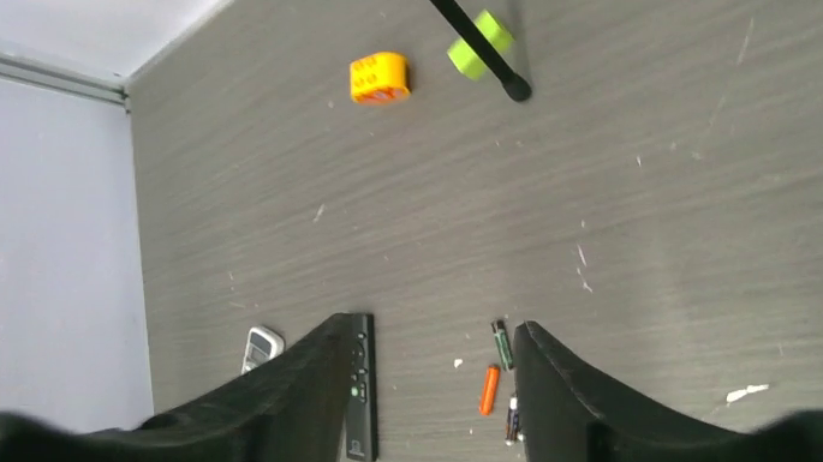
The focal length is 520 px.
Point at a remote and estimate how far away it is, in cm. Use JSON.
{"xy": [361, 411], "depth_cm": 54.1}
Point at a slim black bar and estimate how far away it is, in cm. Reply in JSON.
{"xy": [517, 87], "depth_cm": 43.4}
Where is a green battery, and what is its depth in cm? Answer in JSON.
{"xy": [495, 324], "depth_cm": 45.8}
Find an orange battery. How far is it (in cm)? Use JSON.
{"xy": [488, 396], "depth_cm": 45.8}
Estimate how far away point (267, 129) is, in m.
0.660
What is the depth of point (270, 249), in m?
0.651
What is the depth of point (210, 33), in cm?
74.0
